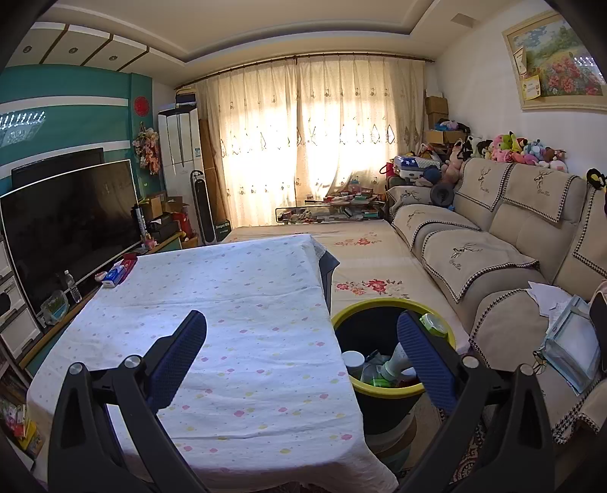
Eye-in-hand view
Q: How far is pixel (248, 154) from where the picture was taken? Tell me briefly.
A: Depth: 2.77 m.
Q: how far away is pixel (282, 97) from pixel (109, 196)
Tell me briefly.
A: About 2.24 m.
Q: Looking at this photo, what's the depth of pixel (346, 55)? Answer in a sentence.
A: That's 2.10 m.
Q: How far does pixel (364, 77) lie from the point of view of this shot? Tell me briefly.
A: About 2.22 m.
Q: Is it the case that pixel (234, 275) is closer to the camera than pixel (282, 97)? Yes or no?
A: Yes.
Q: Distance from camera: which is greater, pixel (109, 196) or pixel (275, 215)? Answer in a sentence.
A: Pixel (275, 215) is deeper.
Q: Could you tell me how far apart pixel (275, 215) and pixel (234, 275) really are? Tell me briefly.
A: roughly 2.56 m
